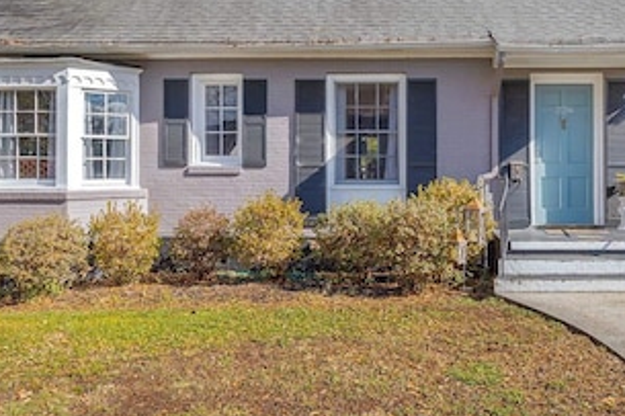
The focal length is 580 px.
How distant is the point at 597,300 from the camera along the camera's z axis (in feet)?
21.0

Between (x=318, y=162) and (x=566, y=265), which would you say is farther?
(x=318, y=162)

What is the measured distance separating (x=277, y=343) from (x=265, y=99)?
4.74 meters

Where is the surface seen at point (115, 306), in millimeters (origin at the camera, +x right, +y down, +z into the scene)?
(-2252, 1136, 7544)

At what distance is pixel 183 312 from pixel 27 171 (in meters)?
3.95

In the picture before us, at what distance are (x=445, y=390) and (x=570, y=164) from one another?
5.76 meters

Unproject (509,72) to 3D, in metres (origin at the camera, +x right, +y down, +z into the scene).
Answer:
(3.10, -2.12, 8.59)

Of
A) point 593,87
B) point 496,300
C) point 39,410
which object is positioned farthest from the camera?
point 593,87

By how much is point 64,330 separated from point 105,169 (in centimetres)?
356

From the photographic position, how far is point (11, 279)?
8.00 meters

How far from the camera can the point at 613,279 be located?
6712 millimetres

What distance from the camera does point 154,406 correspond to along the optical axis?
451 centimetres

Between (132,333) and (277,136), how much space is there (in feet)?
13.4

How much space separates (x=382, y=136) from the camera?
9300 millimetres

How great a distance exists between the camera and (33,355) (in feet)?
19.2

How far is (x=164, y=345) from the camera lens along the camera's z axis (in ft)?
19.4

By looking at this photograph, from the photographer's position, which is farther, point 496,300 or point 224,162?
point 224,162

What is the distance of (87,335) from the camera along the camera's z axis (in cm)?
639

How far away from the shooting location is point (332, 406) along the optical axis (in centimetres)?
423

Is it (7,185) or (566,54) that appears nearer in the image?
(566,54)

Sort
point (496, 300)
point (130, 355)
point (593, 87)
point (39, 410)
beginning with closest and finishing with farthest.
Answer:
point (39, 410)
point (130, 355)
point (496, 300)
point (593, 87)

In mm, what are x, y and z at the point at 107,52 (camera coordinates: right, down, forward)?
(-3022, -2399, 9340)

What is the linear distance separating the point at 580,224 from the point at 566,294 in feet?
8.21
